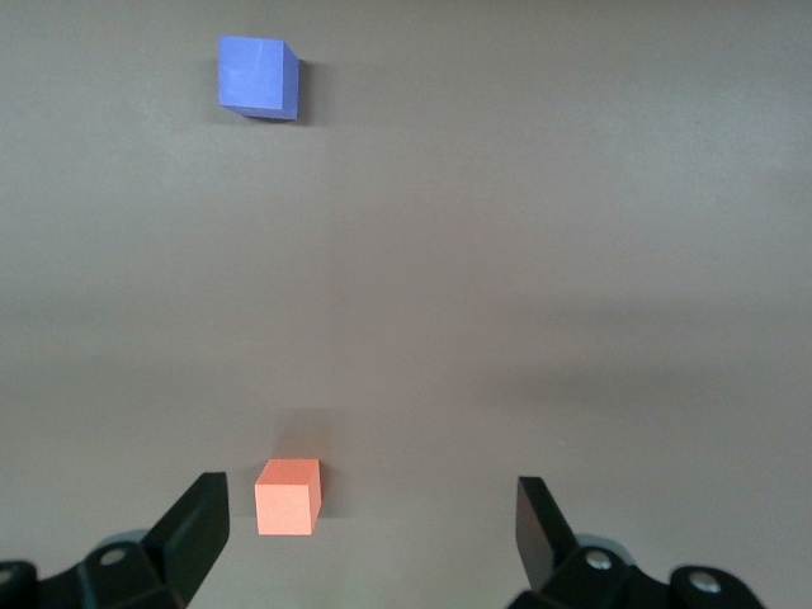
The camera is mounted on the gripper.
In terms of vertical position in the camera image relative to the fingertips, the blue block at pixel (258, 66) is further up.
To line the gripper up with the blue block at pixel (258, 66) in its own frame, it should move 12 centimetres to the left and 25 centimetres up.
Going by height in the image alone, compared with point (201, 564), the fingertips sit higher.
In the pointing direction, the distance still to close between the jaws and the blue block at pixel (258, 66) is 31 centimetres.
